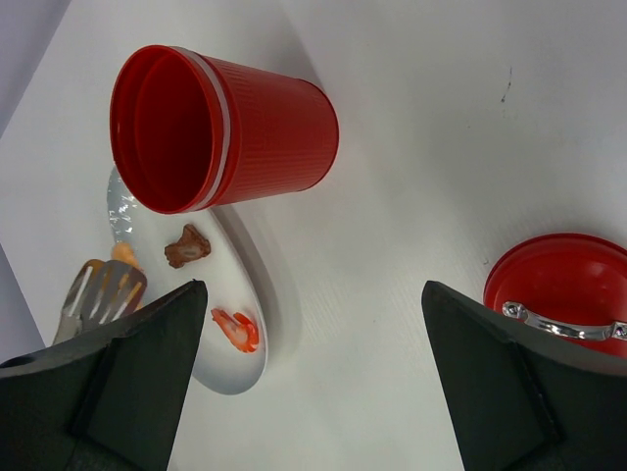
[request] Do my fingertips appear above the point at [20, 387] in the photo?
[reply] yes
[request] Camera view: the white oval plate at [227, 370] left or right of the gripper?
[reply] left
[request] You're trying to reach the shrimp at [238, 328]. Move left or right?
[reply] left
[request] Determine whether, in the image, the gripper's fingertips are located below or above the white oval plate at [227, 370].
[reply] above
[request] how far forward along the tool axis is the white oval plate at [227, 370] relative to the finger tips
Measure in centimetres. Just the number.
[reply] 9.6
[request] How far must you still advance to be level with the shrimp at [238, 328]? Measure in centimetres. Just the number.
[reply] 12.4
